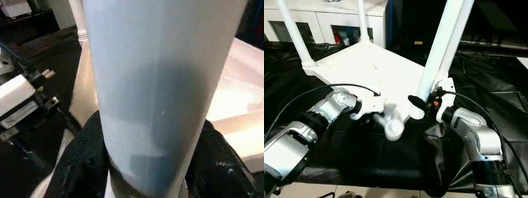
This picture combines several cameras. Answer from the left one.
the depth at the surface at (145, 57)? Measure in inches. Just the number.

1.8

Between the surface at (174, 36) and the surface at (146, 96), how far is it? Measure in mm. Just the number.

19

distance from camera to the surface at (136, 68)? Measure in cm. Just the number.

4.7

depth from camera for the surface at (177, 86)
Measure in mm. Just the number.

48

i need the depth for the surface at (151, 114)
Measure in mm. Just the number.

53

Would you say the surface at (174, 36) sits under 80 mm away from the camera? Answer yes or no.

Yes.

